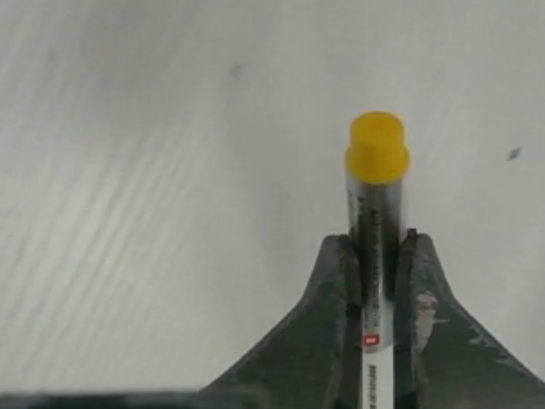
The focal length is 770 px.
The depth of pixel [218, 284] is 22 centimetres.
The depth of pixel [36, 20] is 18 centimetres.
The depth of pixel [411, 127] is 22 centimetres.
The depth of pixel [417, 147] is 23 centimetres.
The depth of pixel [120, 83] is 19 centimetres.
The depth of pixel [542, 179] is 25 centimetres.
